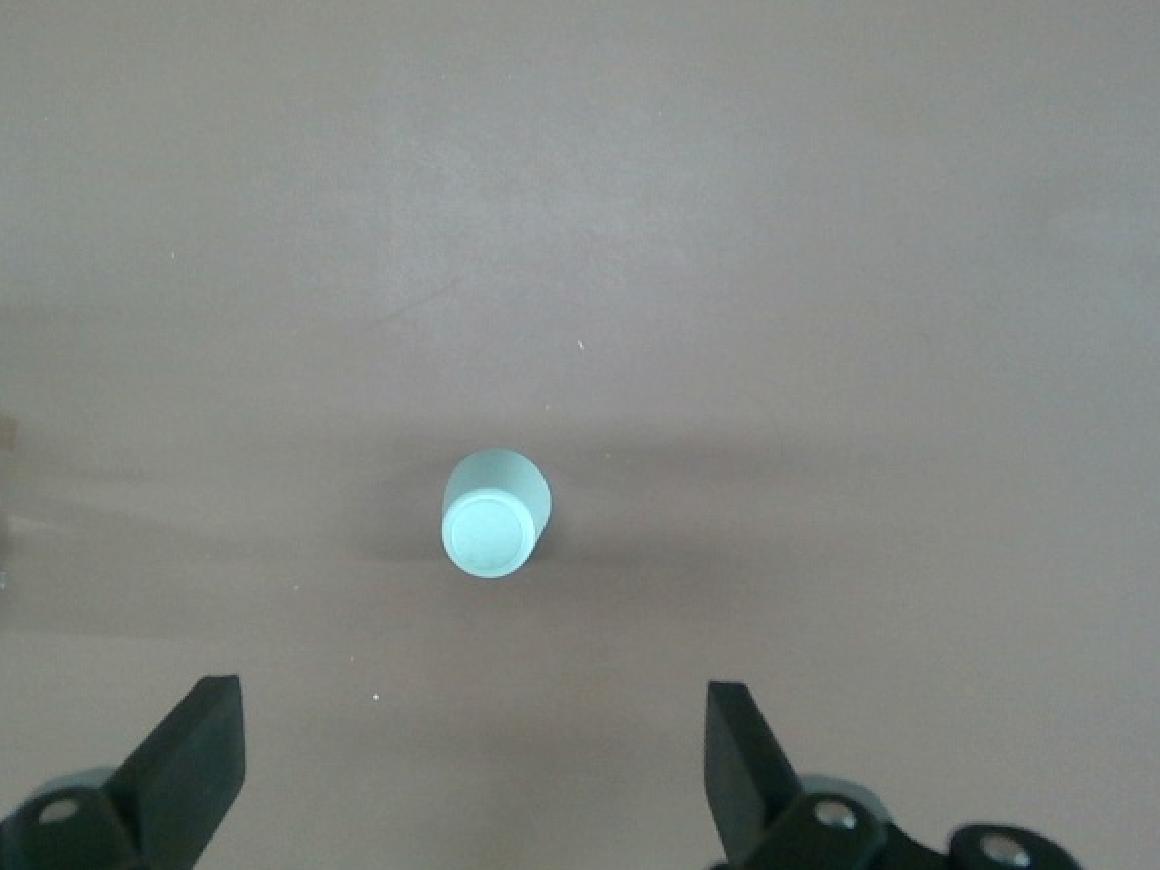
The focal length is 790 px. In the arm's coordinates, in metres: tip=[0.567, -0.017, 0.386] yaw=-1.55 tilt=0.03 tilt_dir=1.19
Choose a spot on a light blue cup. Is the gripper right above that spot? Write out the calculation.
Light blue cup: at (495, 497)
Where the gripper would land: (530, 442)
Gap right in the picture ≈ -0.019 m
Gap up in the picture ≈ -0.022 m
Picture right, in the arm's axes = (cos(yaw), sin(yaw)) = (cos(-1.55), sin(-1.55)) = (0.021, -1.000)
Picture up, in the arm's axes = (-sin(yaw), cos(yaw)) = (1.000, 0.021)
Move = gap right × picture right + gap up × picture up = -0.019 × (0.021, -1.000) + (-0.022) × (1.000, 0.021) = (-0.022, 0.019) m
Goal = tip + move = (0.567, -0.017) + (-0.022, 0.019) = (0.545, 0.002) m
Distance to move = √((-0.022)² + 0.019²) = 0.029 m
Lined up (within 0.02 m)? 0.029 ≥ 0.02, so no
